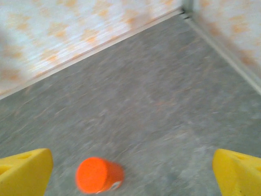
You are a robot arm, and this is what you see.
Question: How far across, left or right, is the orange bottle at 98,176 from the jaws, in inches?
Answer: left by 2.0

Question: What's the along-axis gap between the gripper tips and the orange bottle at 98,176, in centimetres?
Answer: 9.5

